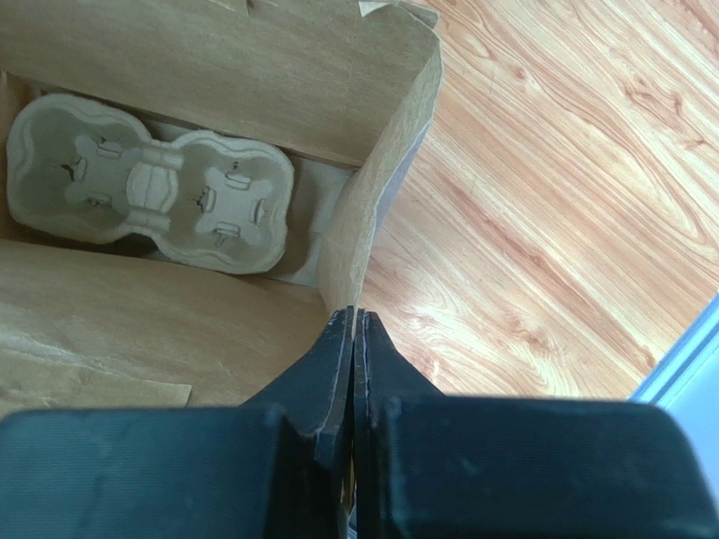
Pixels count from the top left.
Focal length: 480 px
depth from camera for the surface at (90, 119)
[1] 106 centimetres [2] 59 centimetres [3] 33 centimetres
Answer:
[3] 33 centimetres
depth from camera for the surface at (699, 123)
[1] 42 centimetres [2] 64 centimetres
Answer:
[1] 42 centimetres
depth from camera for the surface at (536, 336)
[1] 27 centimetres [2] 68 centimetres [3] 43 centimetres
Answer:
[3] 43 centimetres
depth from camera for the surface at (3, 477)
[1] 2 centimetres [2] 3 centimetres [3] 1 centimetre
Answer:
[2] 3 centimetres
